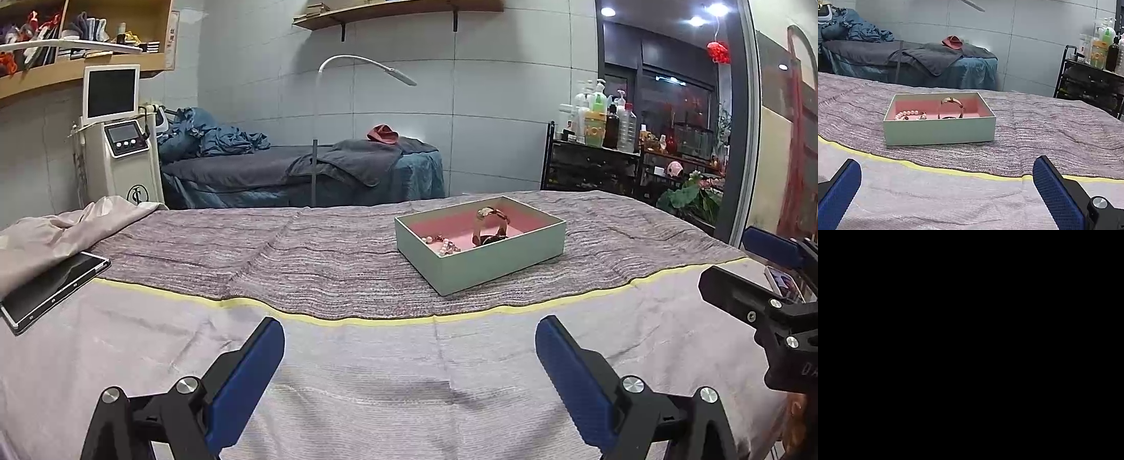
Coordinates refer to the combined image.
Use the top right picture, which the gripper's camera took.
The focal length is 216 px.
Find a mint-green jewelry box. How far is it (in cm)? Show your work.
Location: (939, 130)
Opposite edges: (882, 120), (996, 116)
Size in the image = √((996 - 882)² + (120 - 116)²) = 114 px
Physical size ≈ 19.8 cm
Depth = focal length · physical size / size in the image = 216 · 19.8 / 114 = 37.5 cm
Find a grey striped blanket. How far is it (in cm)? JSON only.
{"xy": [1053, 138], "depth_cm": 38.5}
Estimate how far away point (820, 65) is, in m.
1.844
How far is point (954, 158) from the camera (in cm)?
33.7
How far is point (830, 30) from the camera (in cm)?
182.1
